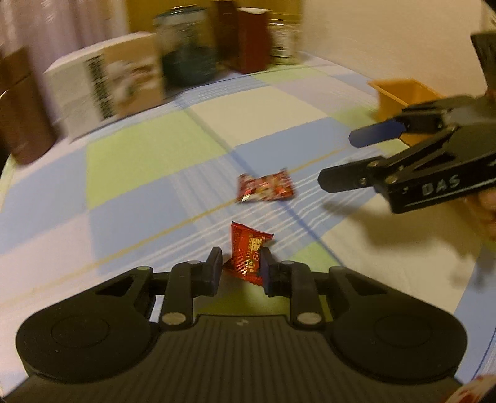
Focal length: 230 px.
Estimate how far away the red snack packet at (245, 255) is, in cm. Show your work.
True size ~ 3.7 cm
Opposite edges: (241, 278), (252, 228)
Apparent size = sqrt((252 - 241)**2 + (278 - 228)**2) = 51 px
Depth = focal length * true size / apparent size = 230 * 3.7 / 51 = 16.7 cm
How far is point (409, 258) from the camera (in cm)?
16.6
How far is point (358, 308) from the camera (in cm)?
6.0
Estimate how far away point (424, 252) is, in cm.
16.8
